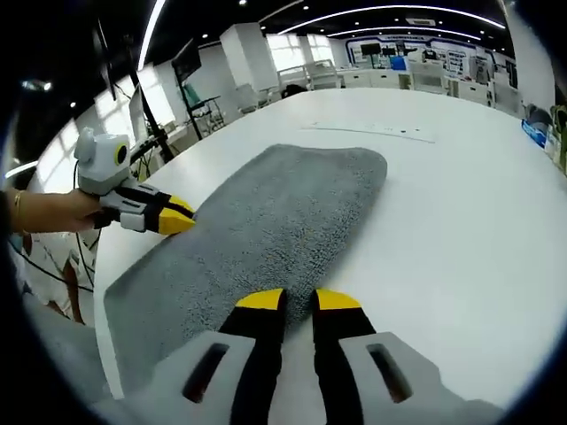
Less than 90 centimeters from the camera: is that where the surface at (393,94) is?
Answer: Yep.
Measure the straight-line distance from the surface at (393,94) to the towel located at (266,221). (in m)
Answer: 0.713 meters.
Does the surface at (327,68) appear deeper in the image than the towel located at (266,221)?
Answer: Yep.
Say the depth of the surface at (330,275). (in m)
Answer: 0.128 meters.
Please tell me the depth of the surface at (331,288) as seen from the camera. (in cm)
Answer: 12.1 centimeters.
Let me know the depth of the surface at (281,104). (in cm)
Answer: 74.3 centimeters.
